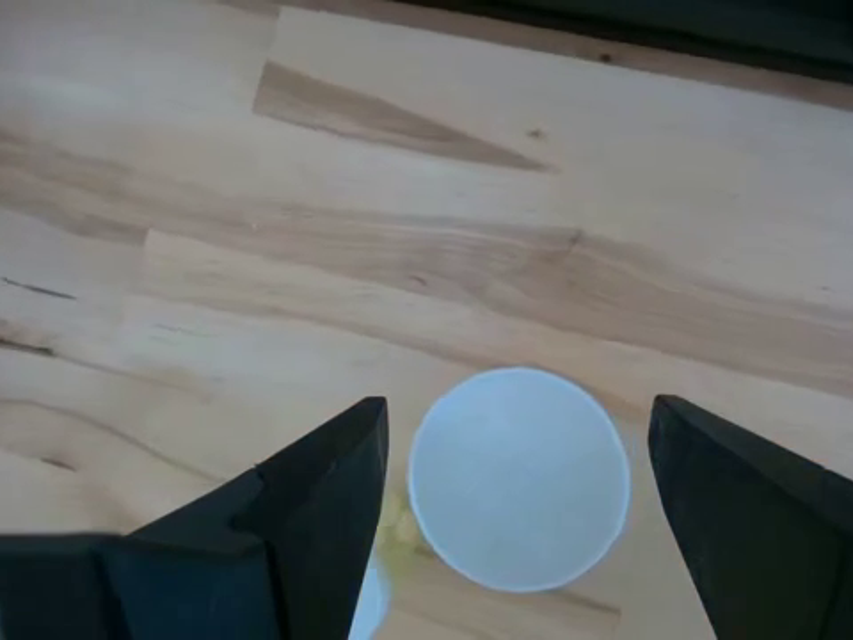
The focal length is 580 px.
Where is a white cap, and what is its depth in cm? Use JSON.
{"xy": [519, 480], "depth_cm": 11.6}
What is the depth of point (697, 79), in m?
0.182
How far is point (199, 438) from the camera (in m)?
0.192
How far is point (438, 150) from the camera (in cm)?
19.0
